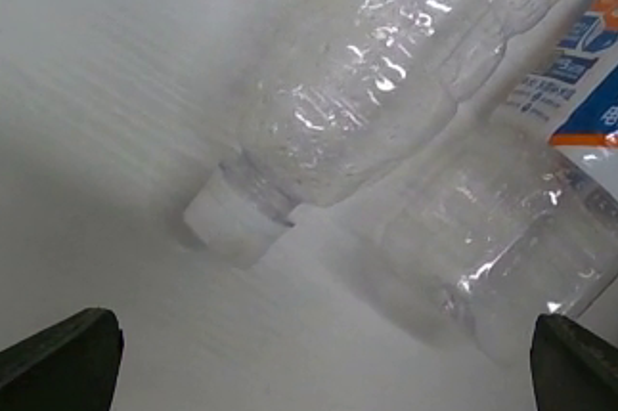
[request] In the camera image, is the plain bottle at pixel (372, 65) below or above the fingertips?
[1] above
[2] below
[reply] [1] above
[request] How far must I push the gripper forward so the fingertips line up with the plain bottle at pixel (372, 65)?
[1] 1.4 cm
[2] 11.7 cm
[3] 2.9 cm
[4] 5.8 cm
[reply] [2] 11.7 cm
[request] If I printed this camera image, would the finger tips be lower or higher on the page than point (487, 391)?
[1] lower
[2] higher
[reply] [2] higher
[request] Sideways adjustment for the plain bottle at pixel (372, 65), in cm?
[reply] Right 1.3 cm
